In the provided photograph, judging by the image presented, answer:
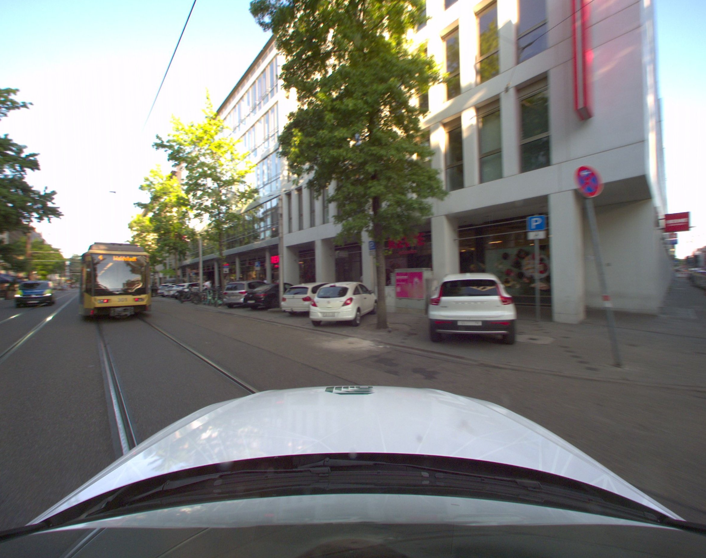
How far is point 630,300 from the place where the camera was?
10.3m

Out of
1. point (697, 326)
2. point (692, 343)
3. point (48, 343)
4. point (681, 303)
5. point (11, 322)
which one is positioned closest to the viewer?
point (692, 343)

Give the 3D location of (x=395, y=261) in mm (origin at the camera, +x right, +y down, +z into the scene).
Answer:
(2545, -1023, 17897)

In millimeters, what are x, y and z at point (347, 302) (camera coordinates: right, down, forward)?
(-220, 776, 9697)

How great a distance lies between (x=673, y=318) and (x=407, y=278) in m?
8.29

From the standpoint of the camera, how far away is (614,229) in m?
10.5

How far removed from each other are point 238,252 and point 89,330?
701 inches

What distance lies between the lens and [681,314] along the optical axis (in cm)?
1021

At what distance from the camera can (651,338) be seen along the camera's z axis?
679 centimetres

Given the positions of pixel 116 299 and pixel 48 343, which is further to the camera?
pixel 116 299

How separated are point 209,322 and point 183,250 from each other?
975 inches

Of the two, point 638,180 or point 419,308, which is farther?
point 419,308

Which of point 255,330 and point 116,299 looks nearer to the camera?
point 255,330

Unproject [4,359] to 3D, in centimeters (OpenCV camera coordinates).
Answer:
(-736, 167, 596)

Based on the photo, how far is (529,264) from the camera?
495 inches

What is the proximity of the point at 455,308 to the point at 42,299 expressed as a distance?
29884 mm

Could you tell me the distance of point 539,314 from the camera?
9.36 m

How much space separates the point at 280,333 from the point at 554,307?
321 inches

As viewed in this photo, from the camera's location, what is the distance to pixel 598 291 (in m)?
10.9

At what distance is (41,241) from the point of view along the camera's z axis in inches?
2218

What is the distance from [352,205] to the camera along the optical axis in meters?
8.50

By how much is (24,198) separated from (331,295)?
89.9 feet

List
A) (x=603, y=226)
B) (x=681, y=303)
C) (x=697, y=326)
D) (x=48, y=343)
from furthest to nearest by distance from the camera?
(x=681, y=303) > (x=603, y=226) > (x=697, y=326) > (x=48, y=343)
